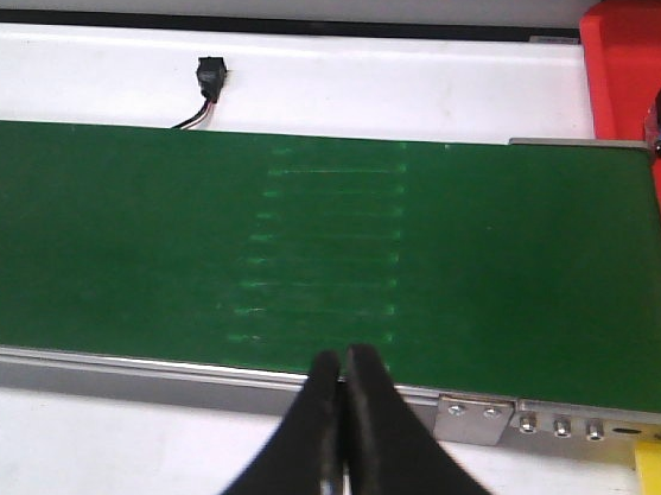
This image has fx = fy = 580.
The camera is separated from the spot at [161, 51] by 51.1 cm.
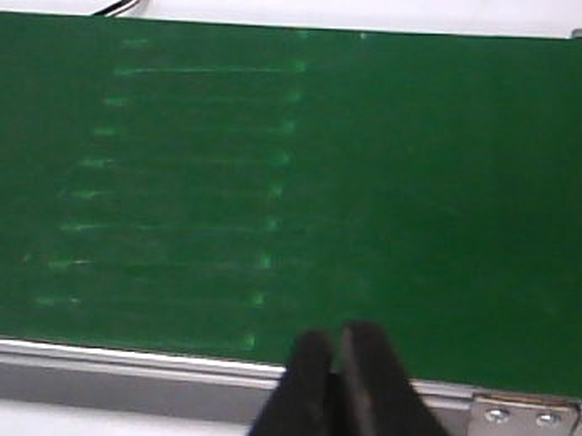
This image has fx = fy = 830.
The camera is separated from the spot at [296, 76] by 33.2 cm.
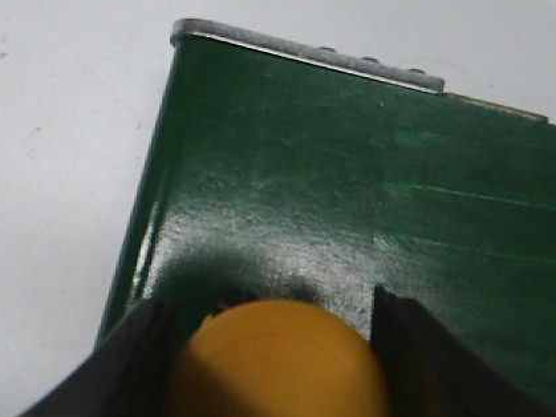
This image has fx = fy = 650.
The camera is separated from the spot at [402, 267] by 18.6 cm.
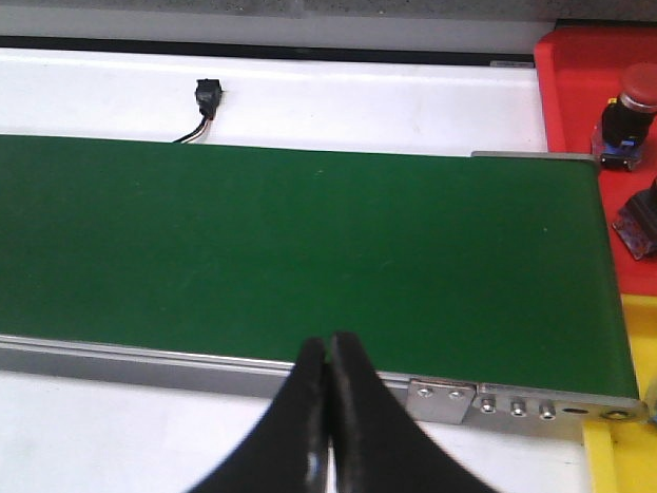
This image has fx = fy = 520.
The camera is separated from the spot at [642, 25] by 42.7 cm.
